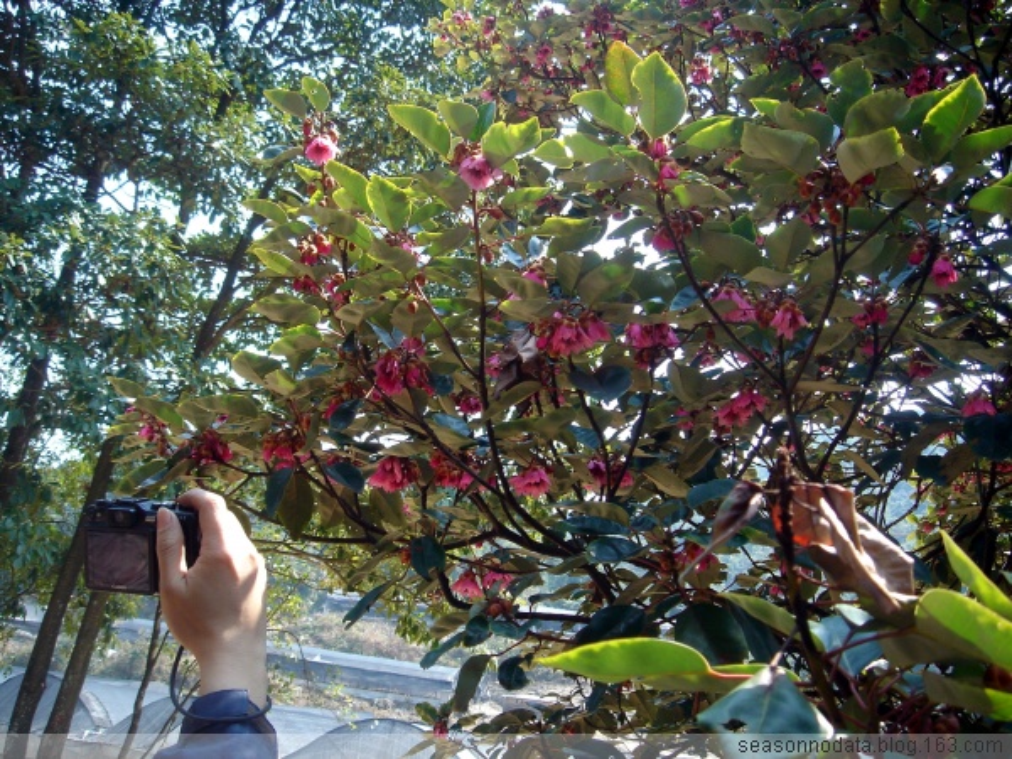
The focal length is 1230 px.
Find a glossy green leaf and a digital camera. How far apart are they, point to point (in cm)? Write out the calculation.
Glossy green leaf: at (643, 665), depth ~ 55.3 cm
Digital camera: at (130, 543), depth ~ 89.7 cm
Difference across the image ~ 33.6 cm
Depth difference = 89.7 - 55.3 = 34.4 cm
Total distance = sqrt(difference across the image**2 + depth difference**2) = sqrt(33.6**2 + 34.4**2) = 48.1 cm
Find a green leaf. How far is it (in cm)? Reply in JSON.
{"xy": [764, 709], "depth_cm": 54.3}
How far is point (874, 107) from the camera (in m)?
0.95
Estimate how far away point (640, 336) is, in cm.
112.1
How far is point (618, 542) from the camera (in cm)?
95.3
